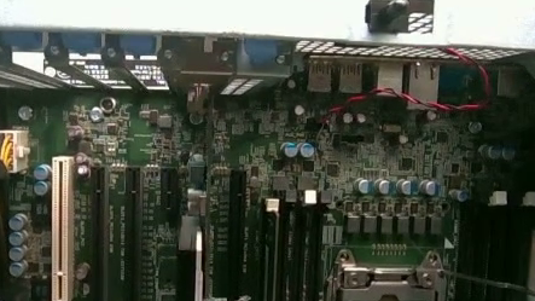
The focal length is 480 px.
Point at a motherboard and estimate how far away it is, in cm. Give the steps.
Pixel: (295, 207)
Opposite edges: (10, 223), (459, 218)
Size in pixels = sqrt((459 - 10)^2 + (223 - 218)^2) = 449 px
True size: about 27.2 cm
Distance = focal length * true size / size in pixels = 480 * 27.2 / 449 = 29.1 cm
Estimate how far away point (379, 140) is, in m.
0.288
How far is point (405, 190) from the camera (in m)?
0.283
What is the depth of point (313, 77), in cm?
26.9
